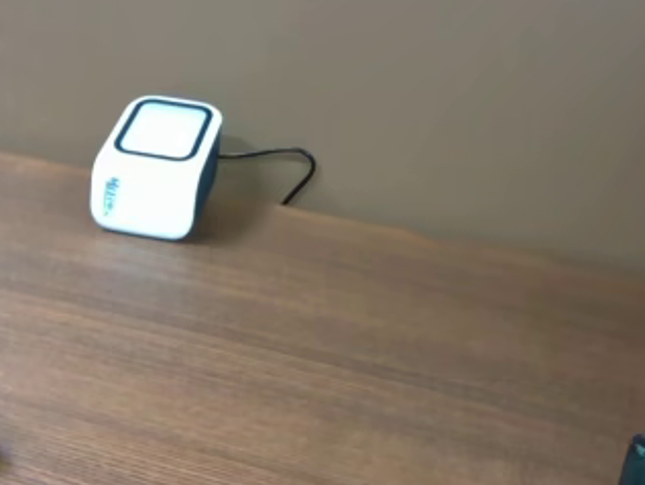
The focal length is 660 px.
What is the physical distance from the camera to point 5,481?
1.028 ft

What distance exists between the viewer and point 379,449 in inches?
14.57

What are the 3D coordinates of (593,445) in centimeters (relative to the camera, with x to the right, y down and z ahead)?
(16.1, 12.0, 40.0)

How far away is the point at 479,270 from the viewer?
58.3 cm

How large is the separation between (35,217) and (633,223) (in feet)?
1.762

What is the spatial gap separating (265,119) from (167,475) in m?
0.383

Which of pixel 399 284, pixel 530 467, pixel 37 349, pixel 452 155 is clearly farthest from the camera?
pixel 452 155

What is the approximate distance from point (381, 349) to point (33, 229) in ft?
0.989

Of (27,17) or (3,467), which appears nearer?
(3,467)

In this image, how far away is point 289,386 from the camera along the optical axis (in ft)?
1.336

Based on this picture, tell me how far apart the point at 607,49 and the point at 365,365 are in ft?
1.124

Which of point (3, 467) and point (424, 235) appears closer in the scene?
point (3, 467)

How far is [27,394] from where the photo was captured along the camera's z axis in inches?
14.45

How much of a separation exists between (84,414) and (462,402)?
225 mm

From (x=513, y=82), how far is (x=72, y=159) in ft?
1.470

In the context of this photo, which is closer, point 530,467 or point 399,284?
point 530,467

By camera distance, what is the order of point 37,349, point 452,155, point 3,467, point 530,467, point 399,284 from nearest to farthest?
point 3,467 < point 530,467 < point 37,349 < point 399,284 < point 452,155

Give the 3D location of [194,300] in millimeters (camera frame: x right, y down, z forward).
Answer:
(-93, 42, 476)

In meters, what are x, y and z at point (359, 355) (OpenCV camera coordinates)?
(0.024, 0.075, 0.446)

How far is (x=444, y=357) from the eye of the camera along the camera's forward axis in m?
0.457

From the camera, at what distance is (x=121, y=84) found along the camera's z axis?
0.642 meters

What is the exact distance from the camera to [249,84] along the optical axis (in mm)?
621

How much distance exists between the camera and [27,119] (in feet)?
2.215
